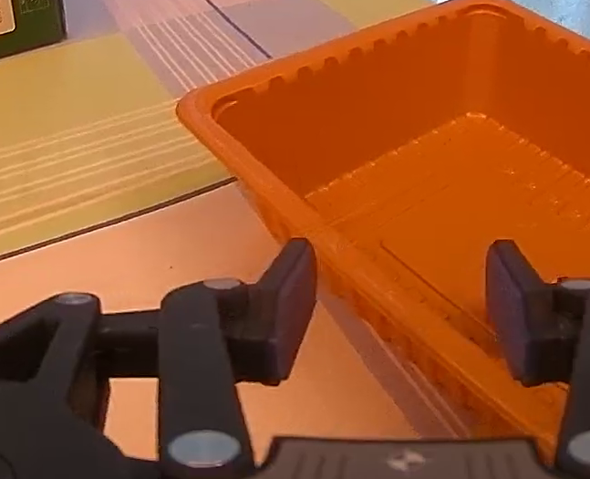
From where the camera stands, is the point at 0,116 or the point at 386,325 closer? Answer: The point at 386,325
How far is it from the point at 386,325 over to the point at 418,88? Answer: 153 millimetres
Need depth of the point at 336,215 from the camera. Answer: 328 millimetres
Depth reading at the point at 418,88? Answer: 357 millimetres
Estimate how far from the lens the point at 534,24 is. Answer: 347 millimetres
What's the camera depth reading for the point at 187,274? Answer: 302 millimetres
camera to the point at 284,203 distance pls Answer: 242 millimetres
what is distance between the point at 187,274 and the point at 534,24 Answer: 229 millimetres
